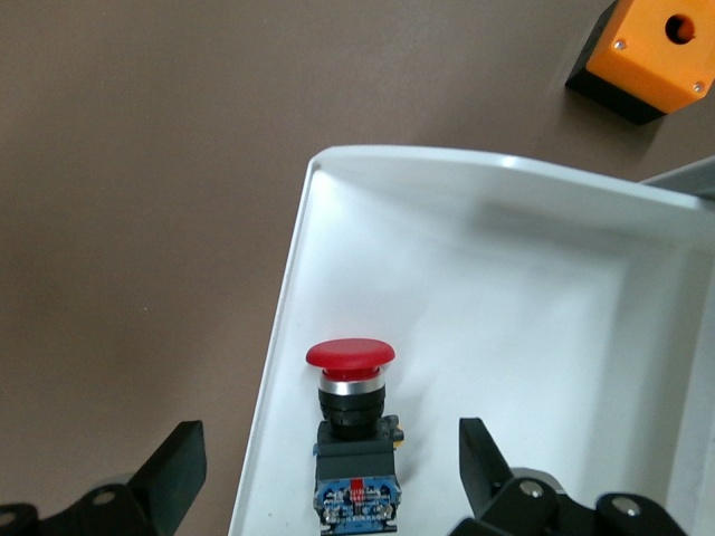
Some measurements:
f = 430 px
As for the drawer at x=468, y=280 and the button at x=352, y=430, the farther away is the drawer.
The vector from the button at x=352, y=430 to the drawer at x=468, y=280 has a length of nine centimetres.
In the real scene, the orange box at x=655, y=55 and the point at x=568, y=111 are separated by seven centimetres, point to point.
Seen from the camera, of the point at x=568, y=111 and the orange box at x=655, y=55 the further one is the point at x=568, y=111.
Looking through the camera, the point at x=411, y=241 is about twenty-one centimetres away.
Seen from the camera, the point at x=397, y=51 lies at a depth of thirty-six centimetres.
